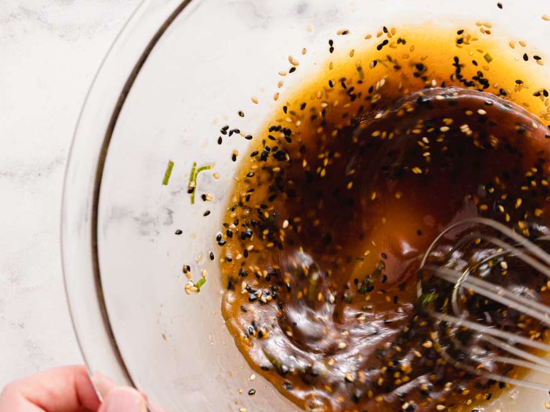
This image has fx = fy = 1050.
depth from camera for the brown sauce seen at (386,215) 42.2 cm
